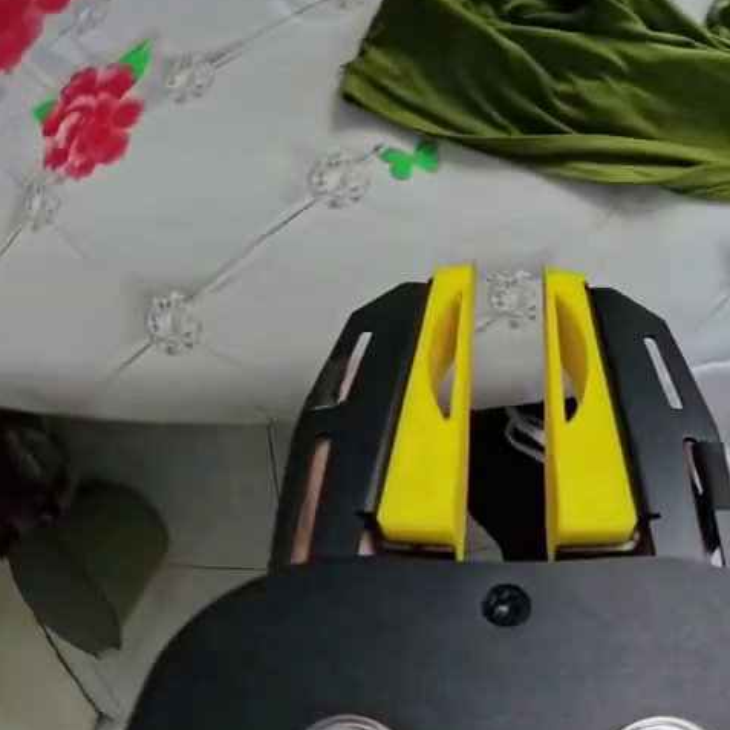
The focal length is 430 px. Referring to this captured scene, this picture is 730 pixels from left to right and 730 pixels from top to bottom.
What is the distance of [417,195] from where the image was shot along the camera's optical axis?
24.1cm

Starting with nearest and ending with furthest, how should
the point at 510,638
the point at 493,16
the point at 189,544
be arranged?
the point at 510,638 < the point at 493,16 < the point at 189,544

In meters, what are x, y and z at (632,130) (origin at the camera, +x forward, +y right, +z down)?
(0.228, 0.179, -0.162)

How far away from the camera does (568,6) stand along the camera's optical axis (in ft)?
0.671

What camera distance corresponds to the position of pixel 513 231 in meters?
0.242

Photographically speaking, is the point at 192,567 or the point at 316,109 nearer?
the point at 316,109

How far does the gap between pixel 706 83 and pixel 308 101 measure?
0.297 metres

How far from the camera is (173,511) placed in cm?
117.0

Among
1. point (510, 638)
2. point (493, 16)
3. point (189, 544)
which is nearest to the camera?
point (510, 638)

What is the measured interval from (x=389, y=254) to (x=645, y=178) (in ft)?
0.604

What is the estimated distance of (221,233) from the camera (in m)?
0.244

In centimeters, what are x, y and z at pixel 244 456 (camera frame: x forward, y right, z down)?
(114.6, -32.1, 24.0)

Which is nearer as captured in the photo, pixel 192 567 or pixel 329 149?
pixel 329 149

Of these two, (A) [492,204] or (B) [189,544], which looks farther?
(B) [189,544]

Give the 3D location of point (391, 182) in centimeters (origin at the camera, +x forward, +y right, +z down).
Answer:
(24.0, 1.1, -10.5)

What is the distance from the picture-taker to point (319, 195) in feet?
0.791

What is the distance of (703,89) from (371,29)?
0.256m

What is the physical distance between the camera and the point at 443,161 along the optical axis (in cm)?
23.9

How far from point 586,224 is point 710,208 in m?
0.119

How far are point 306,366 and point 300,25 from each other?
0.710 feet

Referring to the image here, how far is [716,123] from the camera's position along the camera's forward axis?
0.223m

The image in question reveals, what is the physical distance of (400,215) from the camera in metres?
0.242

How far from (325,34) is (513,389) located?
0.261 m
